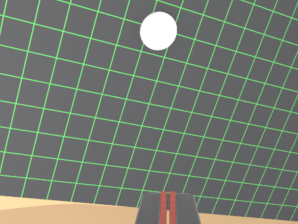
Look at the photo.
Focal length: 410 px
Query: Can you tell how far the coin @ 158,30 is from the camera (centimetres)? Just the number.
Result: 26.3
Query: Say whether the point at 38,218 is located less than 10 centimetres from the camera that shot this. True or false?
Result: false
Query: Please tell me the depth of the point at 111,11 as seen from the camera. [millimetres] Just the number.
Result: 251
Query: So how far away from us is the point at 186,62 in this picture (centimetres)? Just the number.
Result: 28.0
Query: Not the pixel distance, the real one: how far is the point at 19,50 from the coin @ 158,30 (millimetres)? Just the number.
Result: 86
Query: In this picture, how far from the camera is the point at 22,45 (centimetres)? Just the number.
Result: 24.4
